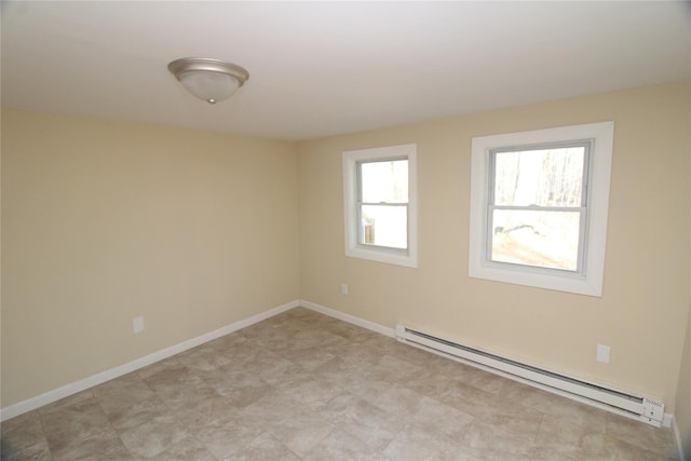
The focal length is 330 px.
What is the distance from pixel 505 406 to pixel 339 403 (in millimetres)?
1248

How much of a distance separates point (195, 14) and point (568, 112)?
8.21 ft

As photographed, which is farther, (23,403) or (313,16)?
(23,403)

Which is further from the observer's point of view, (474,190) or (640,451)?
(474,190)

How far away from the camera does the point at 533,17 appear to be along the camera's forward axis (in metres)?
1.26

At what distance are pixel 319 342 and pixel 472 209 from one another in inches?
82.2

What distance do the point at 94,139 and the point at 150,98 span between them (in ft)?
3.20

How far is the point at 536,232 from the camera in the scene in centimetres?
278

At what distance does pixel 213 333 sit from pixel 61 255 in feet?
5.37

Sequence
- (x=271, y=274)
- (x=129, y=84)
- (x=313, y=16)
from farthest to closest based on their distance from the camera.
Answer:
(x=271, y=274)
(x=129, y=84)
(x=313, y=16)

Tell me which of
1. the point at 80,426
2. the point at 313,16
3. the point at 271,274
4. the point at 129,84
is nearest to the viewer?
the point at 313,16

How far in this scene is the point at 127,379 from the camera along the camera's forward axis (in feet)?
9.71

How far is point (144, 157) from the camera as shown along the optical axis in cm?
308

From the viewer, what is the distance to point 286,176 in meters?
4.38

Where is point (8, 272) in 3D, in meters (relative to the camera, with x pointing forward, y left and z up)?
(2.44, 2.49, -0.31)

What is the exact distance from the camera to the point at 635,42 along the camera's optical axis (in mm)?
1476

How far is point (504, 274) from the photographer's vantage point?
286 centimetres

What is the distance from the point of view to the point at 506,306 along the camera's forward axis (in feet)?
9.45

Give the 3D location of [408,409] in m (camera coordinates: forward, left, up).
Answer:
(2.47, -0.47, -1.34)

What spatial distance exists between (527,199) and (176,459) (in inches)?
124

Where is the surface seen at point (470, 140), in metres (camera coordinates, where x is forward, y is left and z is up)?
(2.93, -1.10, 0.79)

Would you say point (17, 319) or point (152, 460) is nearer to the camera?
point (152, 460)

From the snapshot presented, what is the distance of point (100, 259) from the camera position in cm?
289
